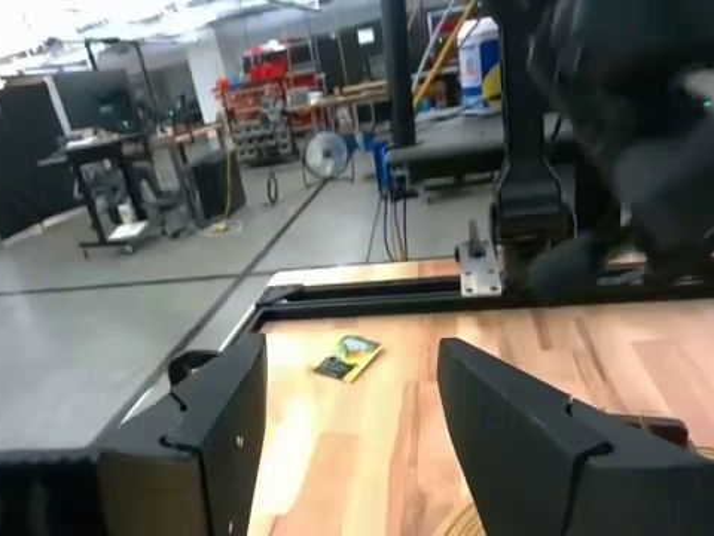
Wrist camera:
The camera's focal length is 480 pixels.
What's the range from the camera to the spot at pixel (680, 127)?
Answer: Its depth is about 23 cm.
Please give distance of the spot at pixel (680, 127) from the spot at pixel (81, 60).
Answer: That's roughly 600 cm.
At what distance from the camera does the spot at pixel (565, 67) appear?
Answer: About 26 cm from the camera.
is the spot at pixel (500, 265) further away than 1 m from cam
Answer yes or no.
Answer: No.
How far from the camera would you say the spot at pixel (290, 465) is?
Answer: 43 cm, roughly.
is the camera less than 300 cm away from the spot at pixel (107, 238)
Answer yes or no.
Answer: No.
